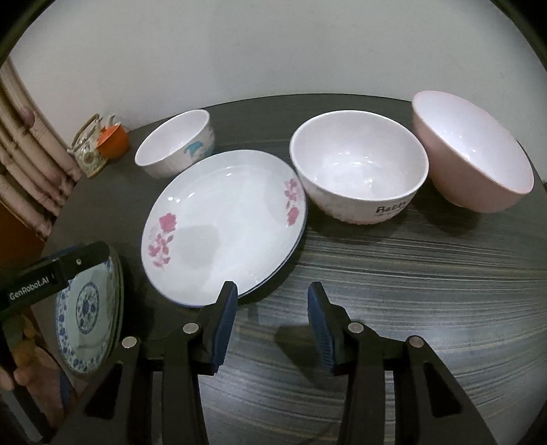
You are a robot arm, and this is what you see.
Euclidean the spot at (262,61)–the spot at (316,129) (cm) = 24.2
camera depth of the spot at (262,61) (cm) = 30.5
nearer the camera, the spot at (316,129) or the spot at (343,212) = spot at (343,212)
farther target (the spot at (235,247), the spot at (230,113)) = spot at (230,113)
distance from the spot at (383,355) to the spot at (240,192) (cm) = 20.4
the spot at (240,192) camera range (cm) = 23.0
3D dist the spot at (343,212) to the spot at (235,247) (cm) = 10.4
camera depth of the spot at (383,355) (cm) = 6.1
